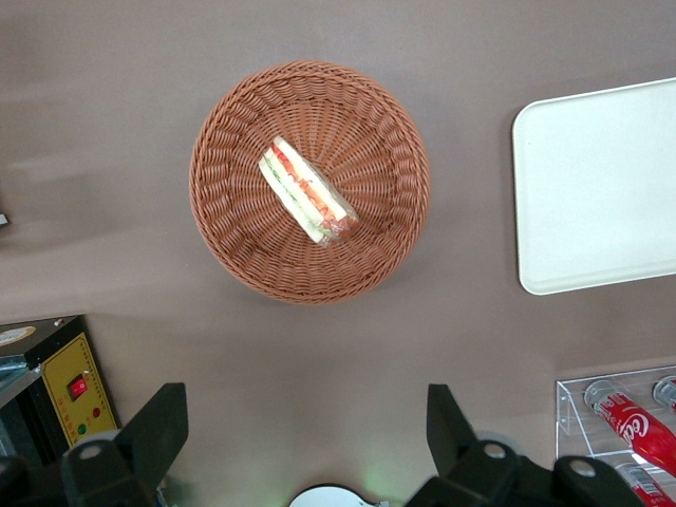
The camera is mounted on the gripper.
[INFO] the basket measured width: 28.7 cm
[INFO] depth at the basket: 51.0 cm
